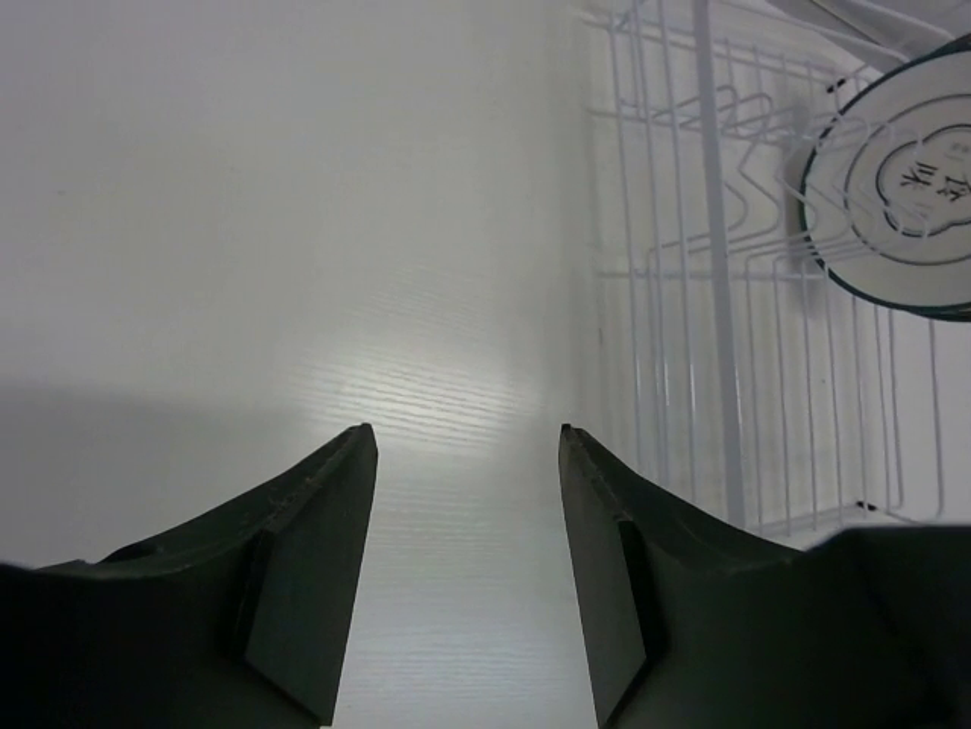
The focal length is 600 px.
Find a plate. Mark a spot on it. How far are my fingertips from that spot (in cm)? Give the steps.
Where the fingertips would meet: at (464, 439), depth ≈ 14.9 cm
Plate: at (885, 205), depth ≈ 43.6 cm
Forward = object depth - fingertip depth = 43.6 - 14.9 = 28.7 cm
Right of the fingertips ≈ 29.9 cm
Down from the fingertips ≈ -13.7 cm
Straight-line distance = √(forward² + right² + down²) = √(28.7² + 29.9² + (-13.7)²) = 43.7 cm
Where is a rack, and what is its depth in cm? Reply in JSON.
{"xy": [800, 409], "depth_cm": 47.0}
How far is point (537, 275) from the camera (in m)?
0.373
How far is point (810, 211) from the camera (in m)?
0.469
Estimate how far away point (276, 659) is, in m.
0.079
